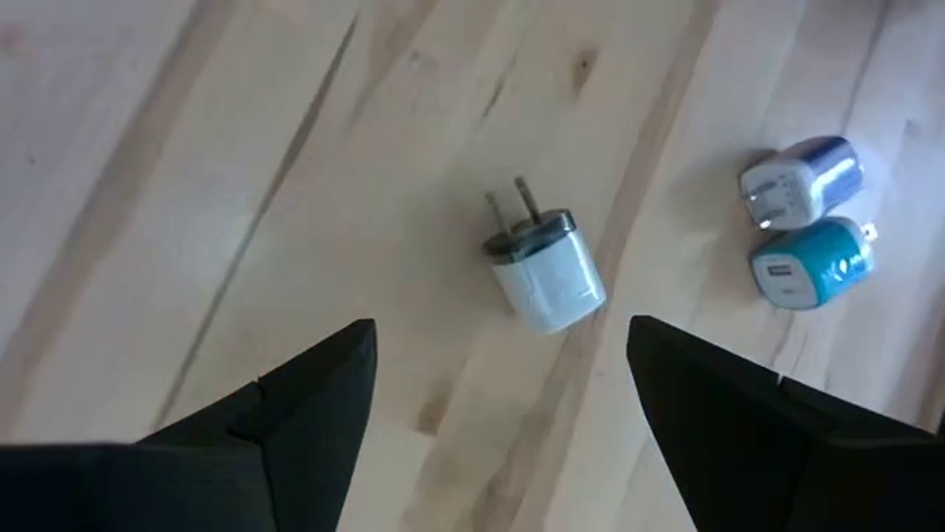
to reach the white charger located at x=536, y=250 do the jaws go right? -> yes
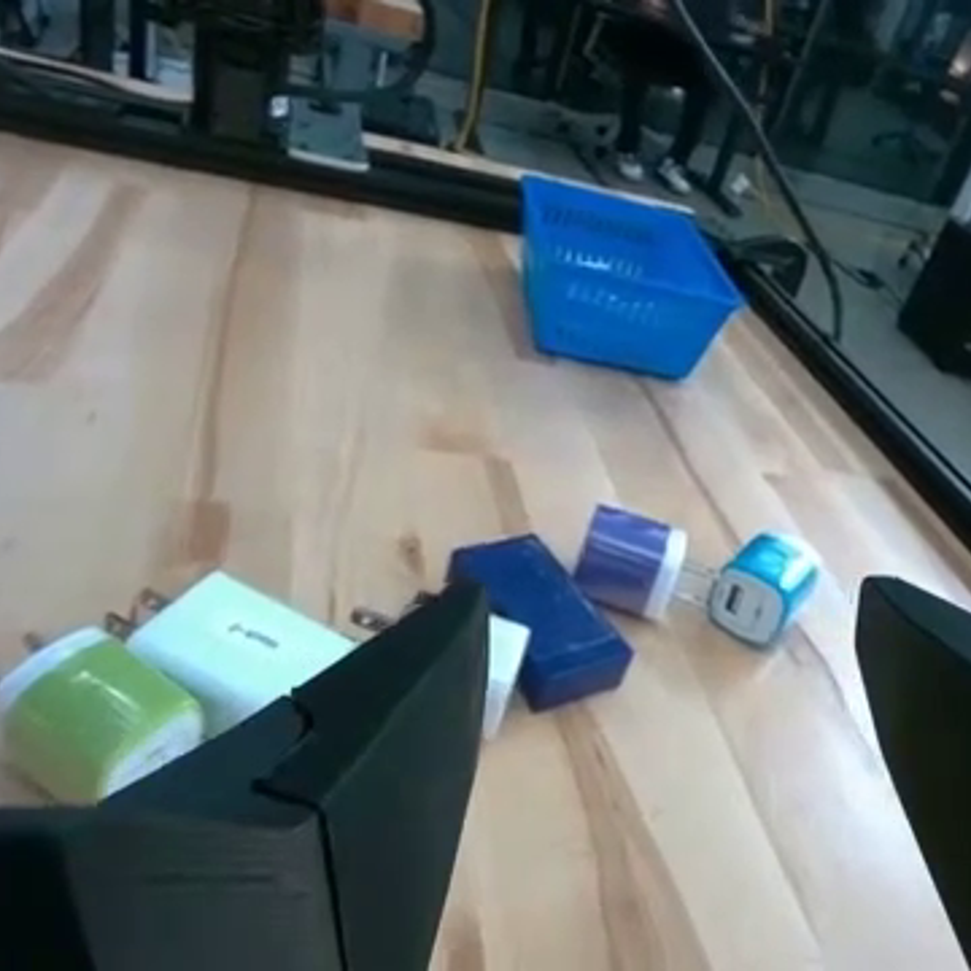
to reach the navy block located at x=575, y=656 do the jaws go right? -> no
